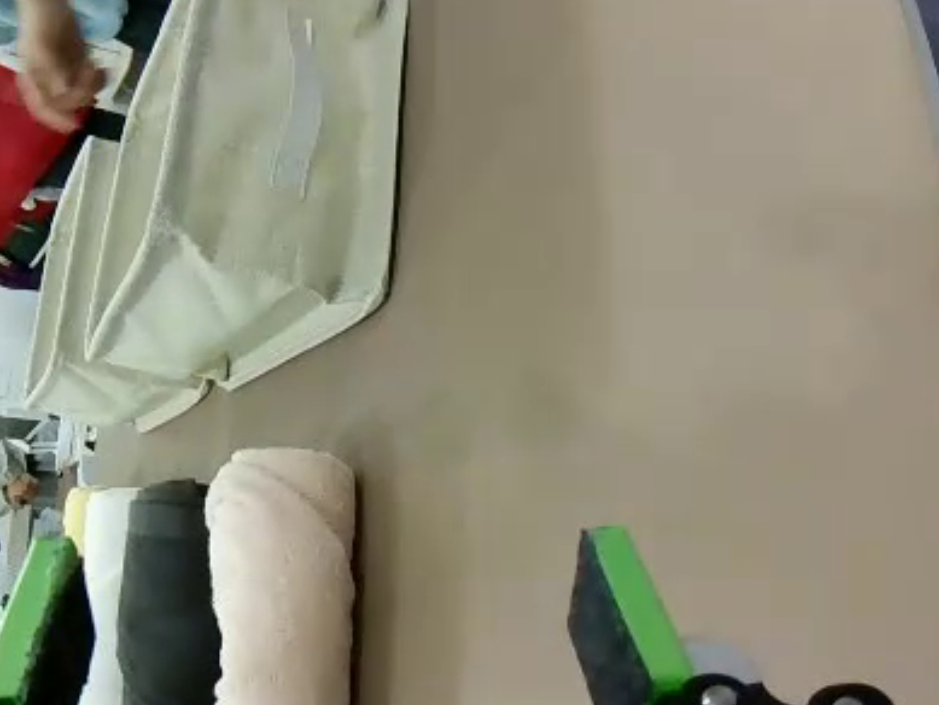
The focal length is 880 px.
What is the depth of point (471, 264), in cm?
39.9
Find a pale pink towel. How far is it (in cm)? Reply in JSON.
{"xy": [276, 648], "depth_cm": 39.9}
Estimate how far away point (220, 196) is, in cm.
43.8
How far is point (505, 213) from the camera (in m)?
0.379
